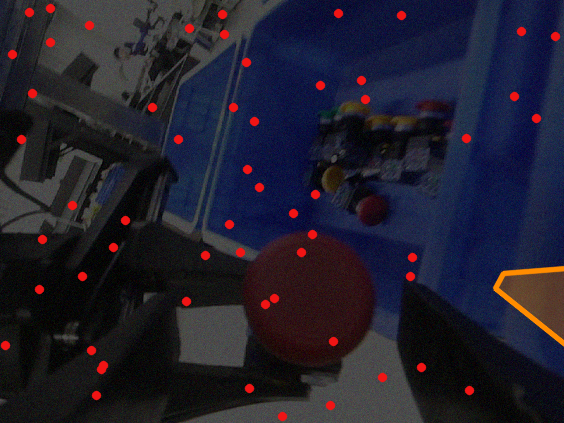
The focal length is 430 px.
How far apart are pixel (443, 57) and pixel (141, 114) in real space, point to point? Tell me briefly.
approx 72.3 cm

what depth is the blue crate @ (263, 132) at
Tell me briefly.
Depth: 63.3 cm.

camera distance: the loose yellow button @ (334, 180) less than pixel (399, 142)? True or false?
false

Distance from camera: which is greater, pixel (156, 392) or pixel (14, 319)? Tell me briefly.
Farther: pixel (14, 319)

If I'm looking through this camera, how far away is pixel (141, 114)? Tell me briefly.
Close to 101.4 cm.

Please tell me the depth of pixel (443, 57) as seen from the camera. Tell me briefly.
Estimated at 50.1 cm.

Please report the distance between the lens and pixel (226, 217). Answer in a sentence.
I'd say 61.4 cm.

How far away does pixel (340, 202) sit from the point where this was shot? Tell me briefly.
56.1 cm or so.

